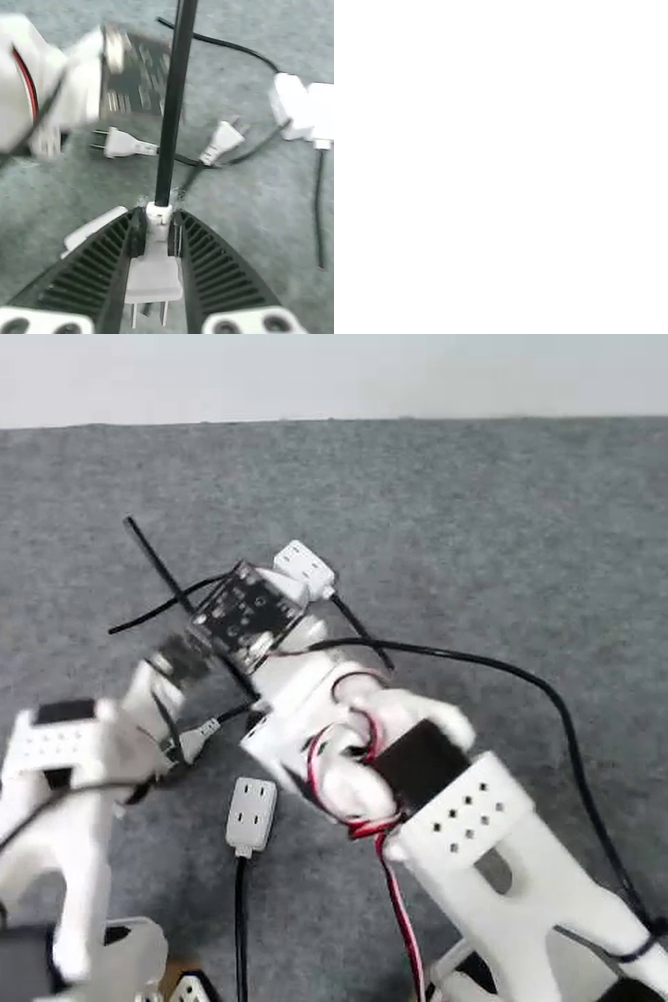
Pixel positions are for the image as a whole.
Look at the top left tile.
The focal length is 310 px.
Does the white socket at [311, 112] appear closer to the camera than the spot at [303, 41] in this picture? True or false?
true
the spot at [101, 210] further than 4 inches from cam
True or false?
true
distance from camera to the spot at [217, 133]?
about 0.266 meters
